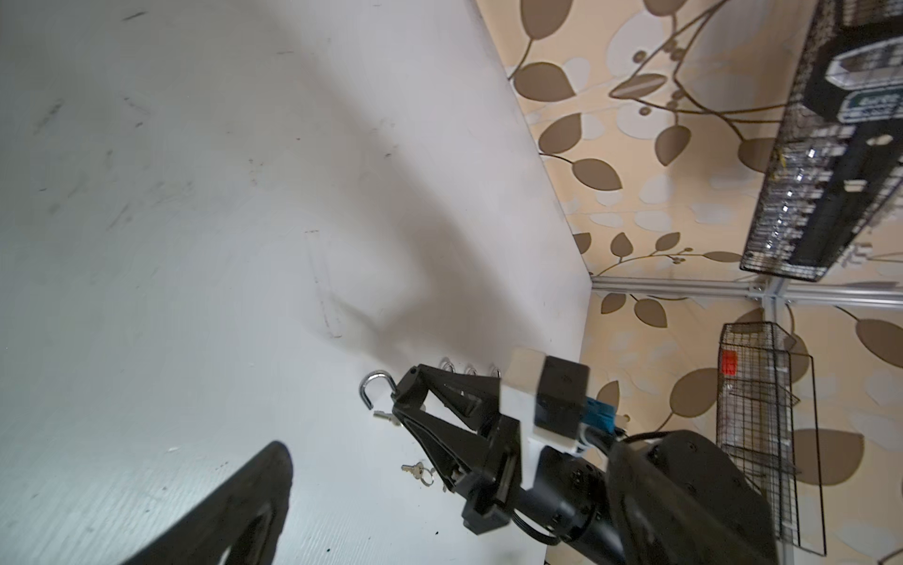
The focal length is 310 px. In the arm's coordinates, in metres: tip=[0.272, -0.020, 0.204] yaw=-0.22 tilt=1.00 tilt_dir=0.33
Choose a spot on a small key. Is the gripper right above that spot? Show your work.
Small key: at (384, 415)
Going straight down, the gripper lands at: (213, 363)
Offset right in the picture ≈ 0.146 m
Offset up in the picture ≈ -0.080 m
Picture right, in the arm's axes = (cos(yaw), sin(yaw)) = (cos(-0.22), sin(-0.22)) = (0.976, -0.218)
Picture up, in the arm's axes = (-sin(yaw), cos(yaw)) = (0.218, 0.976)
Move = offset right × picture right + offset up × picture up = 0.146 × (0.976, -0.218) + (-0.080) × (0.218, 0.976) = (0.125, -0.110) m
Target = tip + move = (0.272, -0.020) + (0.125, -0.110) = (0.397, -0.130) m
Length of the move = √(0.125² + (-0.110)²) = 0.167 m
Lined up (within 0.02 m)? 0.167 ≥ 0.02, so no
